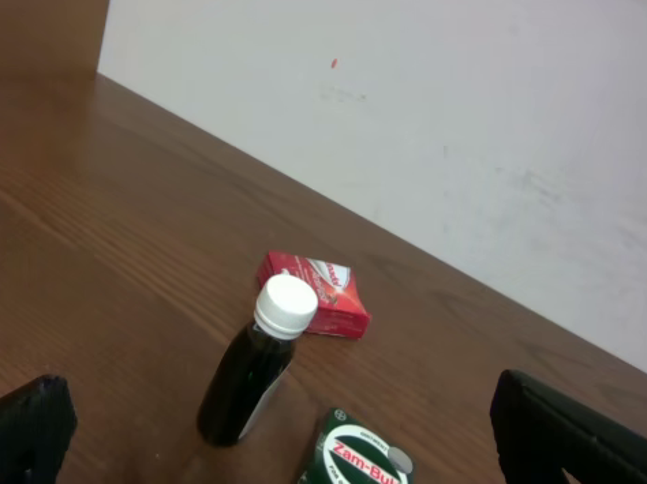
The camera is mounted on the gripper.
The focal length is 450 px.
(1) Quick one: left or right to back the gripper off from the green Zam-Buk box at (355, 458)?
Solution: left
(2) Say the robot moves its gripper 20 cm forward in the direction it's pointing. Would the fingertips end up past where they'd be level with the red box at (343, 318)? Return a boolean.
Solution: False
(3) What's the sideways direction that gets the gripper in line with the red box at (343, 318)?
Solution: right
(4) Is the white cap at (285, 308) at a distance of at most 6.2 cm from the gripper's fingertips, in a straight line? Return a boolean.
Solution: False
(5) Would getting the dark bottle at (258, 355) to the red box at (343, 318) involve moving it closer to the camera or farther from the camera?
Solution: farther
(6) Can you tell me whether the gripper should move up or down in the image to get closer to the green Zam-Buk box at (355, 458)?
Solution: down
